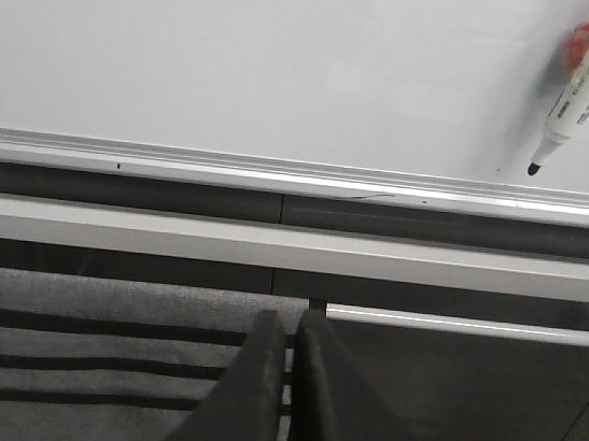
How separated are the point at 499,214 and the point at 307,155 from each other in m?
0.110

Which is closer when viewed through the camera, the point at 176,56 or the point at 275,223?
the point at 176,56

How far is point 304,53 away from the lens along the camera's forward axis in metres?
0.243

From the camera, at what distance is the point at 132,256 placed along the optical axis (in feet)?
1.085

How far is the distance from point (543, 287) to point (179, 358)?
24.0 centimetres

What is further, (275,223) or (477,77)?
(275,223)

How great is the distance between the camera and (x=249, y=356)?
0.298ft

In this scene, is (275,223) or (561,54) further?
(275,223)

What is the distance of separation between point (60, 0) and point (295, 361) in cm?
20.4

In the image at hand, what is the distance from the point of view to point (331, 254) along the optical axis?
312 millimetres

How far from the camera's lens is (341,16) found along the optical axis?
233 mm

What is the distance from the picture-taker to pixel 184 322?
0.353 meters

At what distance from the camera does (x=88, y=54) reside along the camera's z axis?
0.245 meters

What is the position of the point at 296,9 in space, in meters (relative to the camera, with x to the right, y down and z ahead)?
(0.001, -0.093, 0.231)

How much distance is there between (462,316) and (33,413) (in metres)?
0.330

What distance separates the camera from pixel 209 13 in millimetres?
233

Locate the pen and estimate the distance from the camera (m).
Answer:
[582, 80], 0.229 m

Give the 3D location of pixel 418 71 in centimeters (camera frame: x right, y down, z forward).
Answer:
(5.8, -7.0, 24.7)
